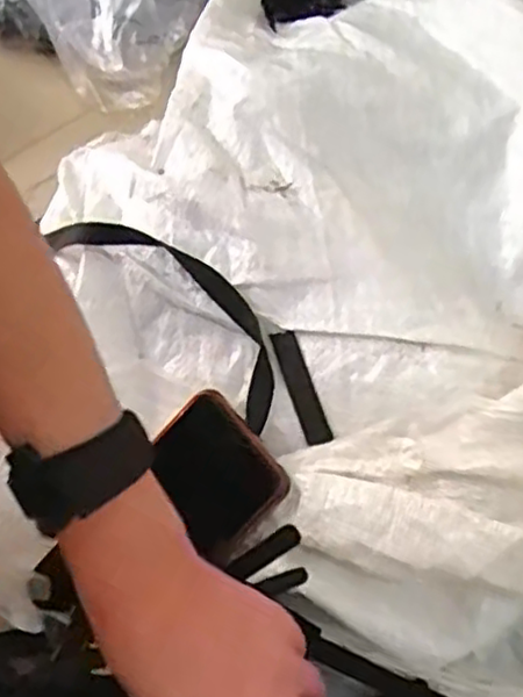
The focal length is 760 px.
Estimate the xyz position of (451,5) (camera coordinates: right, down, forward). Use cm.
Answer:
(14.1, -25.5, 54.7)

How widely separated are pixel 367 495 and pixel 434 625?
0.225ft

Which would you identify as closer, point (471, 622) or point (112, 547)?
point (112, 547)

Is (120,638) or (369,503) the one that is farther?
(369,503)

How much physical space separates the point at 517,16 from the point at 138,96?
1.403 ft

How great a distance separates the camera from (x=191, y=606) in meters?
0.313

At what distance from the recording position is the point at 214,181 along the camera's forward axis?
0.472m

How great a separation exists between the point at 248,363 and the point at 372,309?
0.261 ft

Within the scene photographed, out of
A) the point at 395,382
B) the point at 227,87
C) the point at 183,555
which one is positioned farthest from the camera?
the point at 227,87

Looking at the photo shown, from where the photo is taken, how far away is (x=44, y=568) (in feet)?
1.367

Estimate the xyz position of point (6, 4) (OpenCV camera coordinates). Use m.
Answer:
(-0.296, -0.400, 0.849)

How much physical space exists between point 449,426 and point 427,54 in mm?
321

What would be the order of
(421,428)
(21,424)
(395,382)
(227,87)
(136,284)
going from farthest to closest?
(227,87) → (136,284) → (395,382) → (421,428) → (21,424)

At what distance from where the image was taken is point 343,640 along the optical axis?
0.391 m

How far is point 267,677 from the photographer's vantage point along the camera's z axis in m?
0.322

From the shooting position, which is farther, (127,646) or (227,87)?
(227,87)

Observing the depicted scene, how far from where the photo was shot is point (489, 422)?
33.5 centimetres

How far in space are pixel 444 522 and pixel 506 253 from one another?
0.671 feet

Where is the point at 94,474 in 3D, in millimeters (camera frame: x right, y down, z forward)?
(-66, 49, 302)

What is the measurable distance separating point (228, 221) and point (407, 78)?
17.6 centimetres

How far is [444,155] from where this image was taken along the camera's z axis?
1.583ft

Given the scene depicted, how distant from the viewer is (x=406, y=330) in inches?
16.33

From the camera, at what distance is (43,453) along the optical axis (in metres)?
0.290
